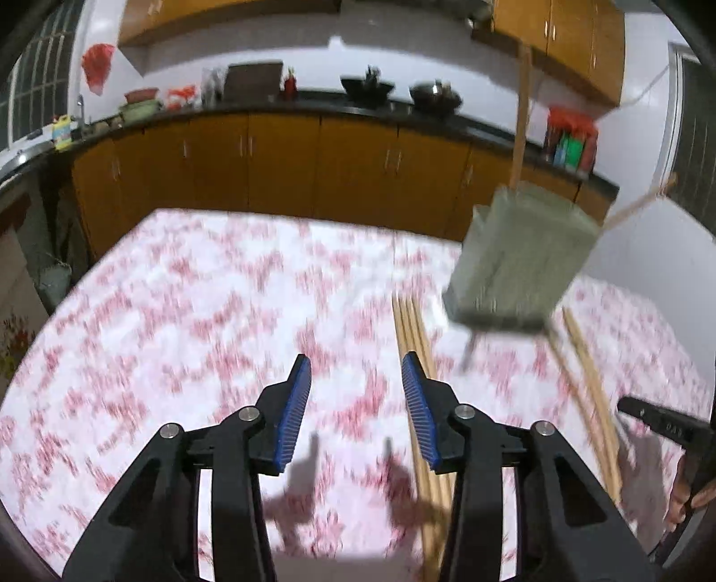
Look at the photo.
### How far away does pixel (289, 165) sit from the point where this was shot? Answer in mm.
1307 mm

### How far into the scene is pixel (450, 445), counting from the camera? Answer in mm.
66 mm

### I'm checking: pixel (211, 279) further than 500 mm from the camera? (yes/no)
No

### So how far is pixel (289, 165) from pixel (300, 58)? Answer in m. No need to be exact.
0.89 m

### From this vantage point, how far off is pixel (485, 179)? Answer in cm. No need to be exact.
129 cm

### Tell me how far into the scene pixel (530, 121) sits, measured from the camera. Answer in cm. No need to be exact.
146 cm

